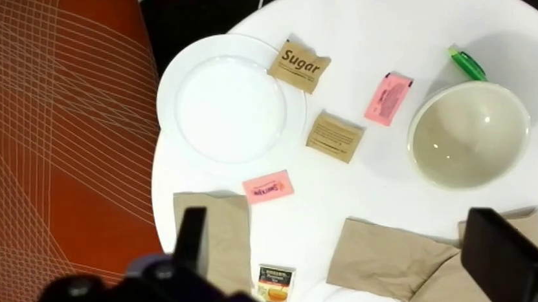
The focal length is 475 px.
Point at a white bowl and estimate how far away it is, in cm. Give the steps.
Location: (469, 138)
Opposite edges: (447, 89), (492, 180)
Apparent span = sqrt((492 - 447)^2 + (180 - 89)^2) = 102 px
True span: about 12.1 cm
Distance from the camera = focal length * true span / apparent span = 475 * 12.1 / 102 = 56.3 cm
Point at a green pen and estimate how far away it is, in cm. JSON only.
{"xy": [469, 64], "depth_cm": 54.8}
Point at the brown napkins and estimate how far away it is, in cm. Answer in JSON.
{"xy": [391, 257], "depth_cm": 67.2}
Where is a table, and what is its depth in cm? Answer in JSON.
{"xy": [377, 20], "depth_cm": 53.8}
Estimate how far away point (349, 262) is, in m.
0.680
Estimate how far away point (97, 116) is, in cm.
86.7
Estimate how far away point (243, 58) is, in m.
0.554
